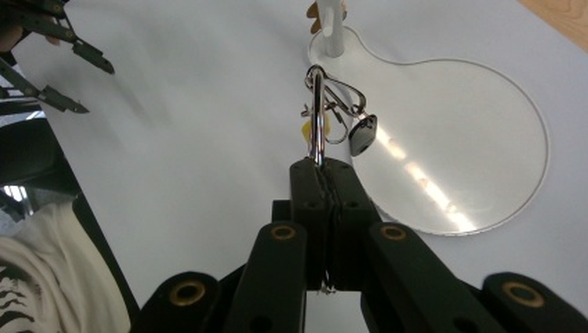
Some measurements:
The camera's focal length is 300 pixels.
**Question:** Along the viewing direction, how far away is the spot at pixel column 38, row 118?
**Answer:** ~46.2 cm

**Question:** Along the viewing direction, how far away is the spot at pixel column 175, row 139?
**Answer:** ~35.3 cm

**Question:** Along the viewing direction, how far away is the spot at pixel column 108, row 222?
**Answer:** ~35.0 cm

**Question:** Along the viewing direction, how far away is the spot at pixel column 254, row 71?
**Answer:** ~34.8 cm

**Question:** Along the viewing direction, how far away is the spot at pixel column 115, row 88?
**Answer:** ~38.6 cm

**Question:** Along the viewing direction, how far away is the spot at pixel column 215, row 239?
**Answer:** ~31.7 cm

